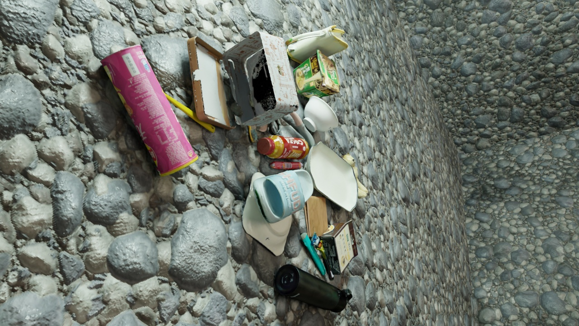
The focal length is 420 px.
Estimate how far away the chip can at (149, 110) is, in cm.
69.7
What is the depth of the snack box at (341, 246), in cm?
116.8
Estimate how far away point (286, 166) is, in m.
1.07
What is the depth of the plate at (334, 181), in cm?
124.8
